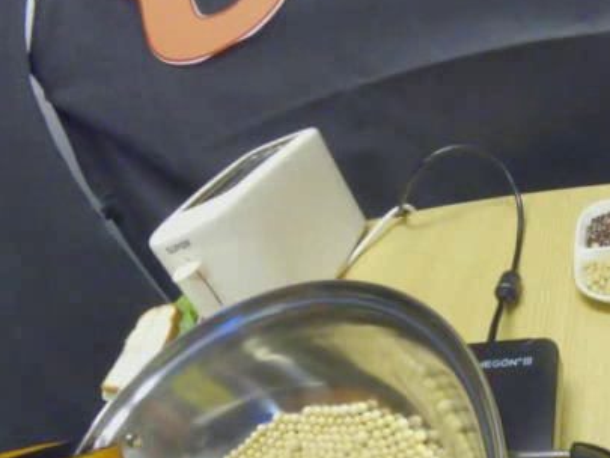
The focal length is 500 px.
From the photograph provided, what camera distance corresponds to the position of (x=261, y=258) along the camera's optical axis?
1.468ft

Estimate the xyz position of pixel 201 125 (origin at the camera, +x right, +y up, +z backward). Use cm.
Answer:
(-19.1, 19.7, -78.9)

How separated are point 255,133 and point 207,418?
1.822 feet

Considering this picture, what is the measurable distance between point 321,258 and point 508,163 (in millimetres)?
292

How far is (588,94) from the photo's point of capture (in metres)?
0.507

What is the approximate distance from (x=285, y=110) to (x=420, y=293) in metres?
0.415

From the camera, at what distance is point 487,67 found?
21.87 inches

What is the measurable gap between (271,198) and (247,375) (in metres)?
0.231

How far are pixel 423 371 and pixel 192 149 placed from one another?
0.713 m

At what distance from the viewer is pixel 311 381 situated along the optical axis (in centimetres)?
26.3

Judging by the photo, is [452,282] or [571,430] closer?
[571,430]

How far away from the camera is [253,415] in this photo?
27.7 cm

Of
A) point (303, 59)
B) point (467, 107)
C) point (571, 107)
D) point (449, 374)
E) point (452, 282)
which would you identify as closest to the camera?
point (449, 374)

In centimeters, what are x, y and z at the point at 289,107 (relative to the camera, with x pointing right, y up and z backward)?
(-3.9, 20.1, -70.9)

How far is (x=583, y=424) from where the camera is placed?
0.758ft

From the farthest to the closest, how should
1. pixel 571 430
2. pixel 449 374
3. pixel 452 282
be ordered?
1. pixel 452 282
2. pixel 571 430
3. pixel 449 374

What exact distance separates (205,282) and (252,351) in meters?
0.190

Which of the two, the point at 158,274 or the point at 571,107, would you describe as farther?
the point at 158,274

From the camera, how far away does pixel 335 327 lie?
0.250 m

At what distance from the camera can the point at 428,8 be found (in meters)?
0.555

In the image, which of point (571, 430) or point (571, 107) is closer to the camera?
point (571, 430)

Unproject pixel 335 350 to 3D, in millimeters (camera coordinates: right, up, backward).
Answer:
(15, -73, -254)

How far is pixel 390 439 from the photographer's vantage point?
0.214 meters
